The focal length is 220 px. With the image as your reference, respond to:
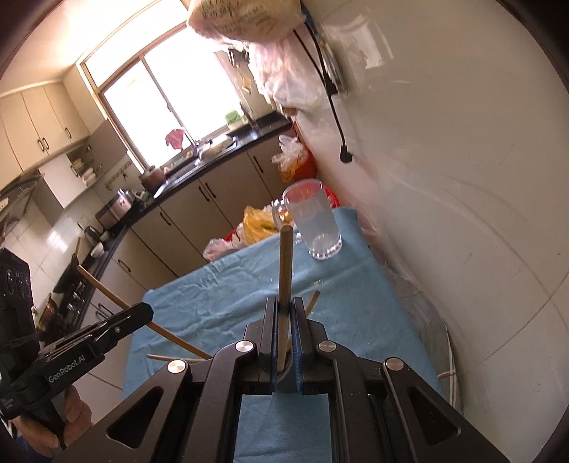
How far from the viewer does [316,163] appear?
1151 mm

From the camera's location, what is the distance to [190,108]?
1510 millimetres

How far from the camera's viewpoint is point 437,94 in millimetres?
156

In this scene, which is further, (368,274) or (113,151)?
(113,151)

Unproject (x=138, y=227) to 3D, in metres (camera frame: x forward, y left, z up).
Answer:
(1.456, 1.113, 0.150)

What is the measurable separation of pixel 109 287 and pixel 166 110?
152.5 cm

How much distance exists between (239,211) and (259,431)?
1424 mm

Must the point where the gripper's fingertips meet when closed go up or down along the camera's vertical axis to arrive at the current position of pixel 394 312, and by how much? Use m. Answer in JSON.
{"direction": "down", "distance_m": 0.073}

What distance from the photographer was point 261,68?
0.423m

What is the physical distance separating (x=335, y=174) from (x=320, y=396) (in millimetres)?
828

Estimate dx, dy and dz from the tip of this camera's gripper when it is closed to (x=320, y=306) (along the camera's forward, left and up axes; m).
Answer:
(0.255, -0.072, -0.073)

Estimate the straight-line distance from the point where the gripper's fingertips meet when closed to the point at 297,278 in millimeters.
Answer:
324

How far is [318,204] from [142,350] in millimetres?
594

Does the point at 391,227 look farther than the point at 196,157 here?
No

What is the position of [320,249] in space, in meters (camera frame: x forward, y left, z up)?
(0.461, -0.087, -0.008)

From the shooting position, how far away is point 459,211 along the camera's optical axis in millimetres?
227

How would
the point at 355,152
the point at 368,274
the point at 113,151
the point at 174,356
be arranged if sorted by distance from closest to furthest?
the point at 368,274 → the point at 174,356 → the point at 355,152 → the point at 113,151

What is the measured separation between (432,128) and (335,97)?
12.66 inches

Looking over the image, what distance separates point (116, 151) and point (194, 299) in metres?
1.917

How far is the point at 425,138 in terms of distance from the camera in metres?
0.230

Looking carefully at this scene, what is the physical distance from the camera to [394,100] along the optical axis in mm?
244

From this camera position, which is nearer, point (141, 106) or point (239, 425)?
point (239, 425)

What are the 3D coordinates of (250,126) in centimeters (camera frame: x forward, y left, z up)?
(160.6, 25.0, 98.9)

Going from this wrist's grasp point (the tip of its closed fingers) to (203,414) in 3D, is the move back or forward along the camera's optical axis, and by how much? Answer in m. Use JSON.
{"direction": "back", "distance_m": 0.082}

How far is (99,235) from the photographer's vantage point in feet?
4.648

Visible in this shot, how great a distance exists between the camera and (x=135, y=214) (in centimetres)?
145.8

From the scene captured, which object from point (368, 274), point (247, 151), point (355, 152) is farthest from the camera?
point (247, 151)
